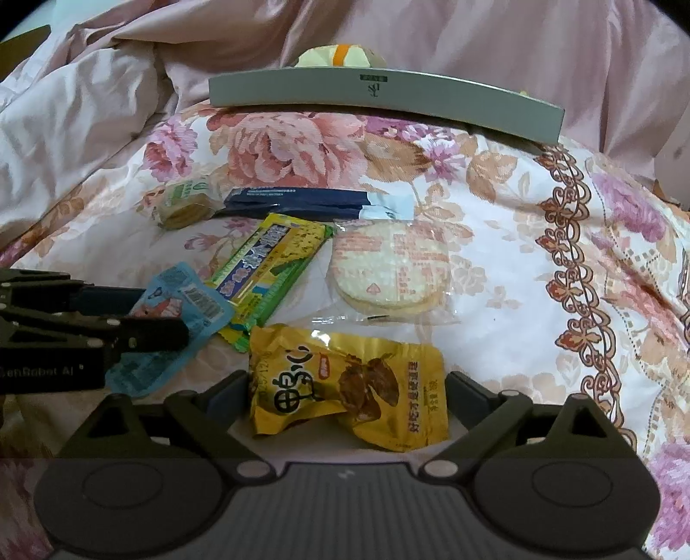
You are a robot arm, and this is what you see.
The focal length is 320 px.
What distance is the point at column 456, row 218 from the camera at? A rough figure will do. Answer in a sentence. The camera sees the point at column 456, row 218 at a depth of 0.24 meters.
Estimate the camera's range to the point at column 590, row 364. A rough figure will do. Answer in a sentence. The distance from the camera to the point at column 590, row 364 is 0.15 meters.
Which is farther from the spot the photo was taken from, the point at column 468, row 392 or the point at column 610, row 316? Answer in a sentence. Of the point at column 468, row 392 and the point at column 610, row 316, the one sitting further away is the point at column 610, row 316.
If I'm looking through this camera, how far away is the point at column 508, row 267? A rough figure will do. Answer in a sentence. In this image, the depth of the point at column 508, row 267 is roughly 0.21 meters.
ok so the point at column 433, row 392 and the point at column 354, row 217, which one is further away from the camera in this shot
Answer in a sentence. Ranking the point at column 433, row 392 and the point at column 354, row 217 by depth, the farther comes out as the point at column 354, row 217.
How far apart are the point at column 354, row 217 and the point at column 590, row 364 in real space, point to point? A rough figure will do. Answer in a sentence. The point at column 354, row 217 and the point at column 590, row 364 sit about 0.19 meters from each other.
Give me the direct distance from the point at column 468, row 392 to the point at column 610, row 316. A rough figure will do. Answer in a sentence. A straight line from the point at column 468, row 392 to the point at column 610, row 316 would be 0.16 meters long.
